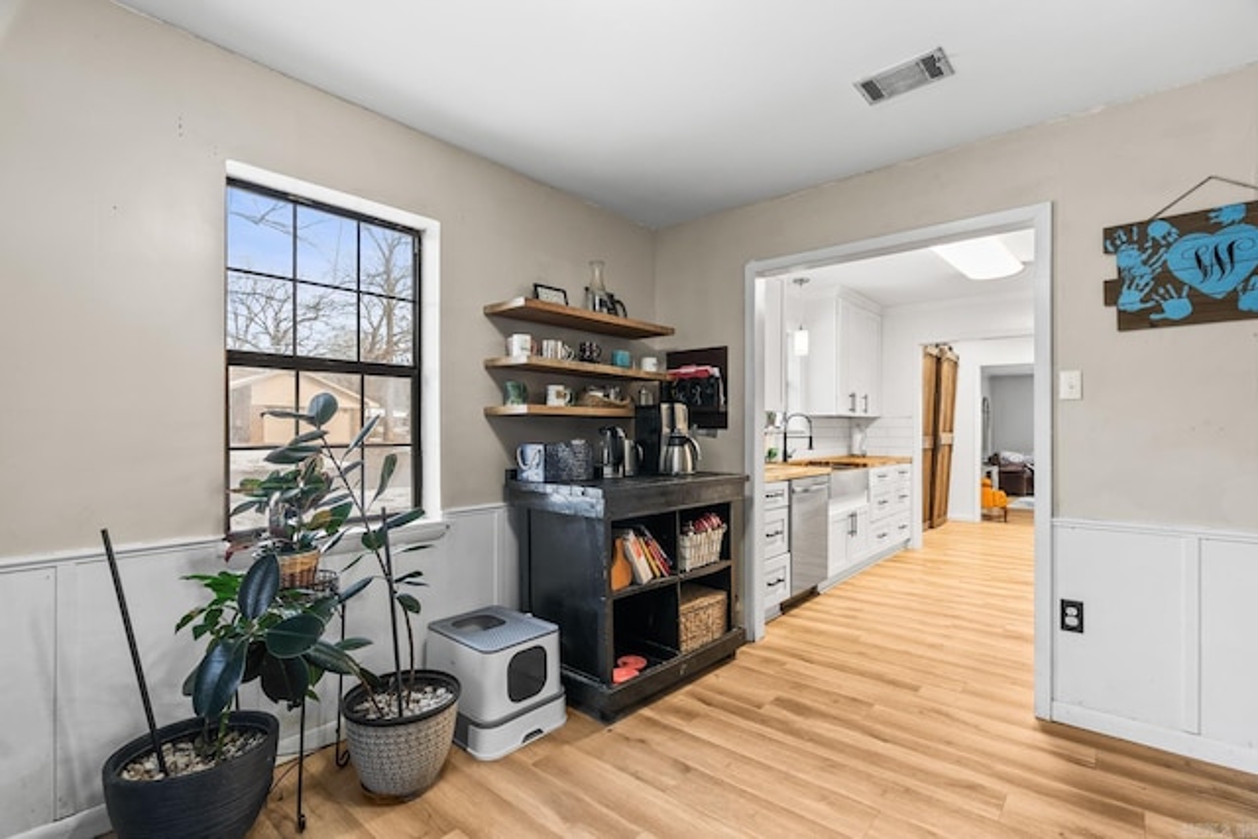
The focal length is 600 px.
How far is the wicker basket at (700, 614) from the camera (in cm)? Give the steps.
Endpoints: (691, 584), (691, 651)
True size: about 34.6 cm
Apparent size = 651 - 584 = 67 px
Distance from the camera = focal length * true size / apparent size = 600 * 34.6 / 67 = 309.9 cm
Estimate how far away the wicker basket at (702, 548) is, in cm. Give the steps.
Endpoints: (678, 548), (722, 548)
True size: about 22.9 cm
Apparent size = 722 - 678 = 44 px
Distance from the camera = focal length * true size / apparent size = 600 * 22.9 / 44 = 312.3 cm
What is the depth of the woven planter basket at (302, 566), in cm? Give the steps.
Endpoints: (279, 562), (319, 562)
True size: about 12.9 cm
Apparent size = 319 - 279 = 40 px
Distance from the camera = focal length * true size / apparent size = 600 * 12.9 / 40 = 193.5 cm
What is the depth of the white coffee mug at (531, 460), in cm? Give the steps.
Endpoints: (531, 442), (531, 482)
True size: about 19.3 cm
Apparent size = 482 - 442 = 40 px
Distance from the camera = focal length * true size / apparent size = 600 * 19.3 / 40 = 289.5 cm
